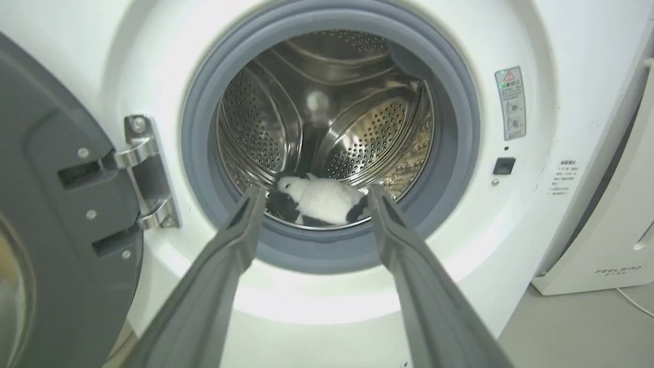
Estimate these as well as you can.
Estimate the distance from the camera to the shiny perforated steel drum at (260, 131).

66.0 cm

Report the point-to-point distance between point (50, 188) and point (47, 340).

15.1 cm

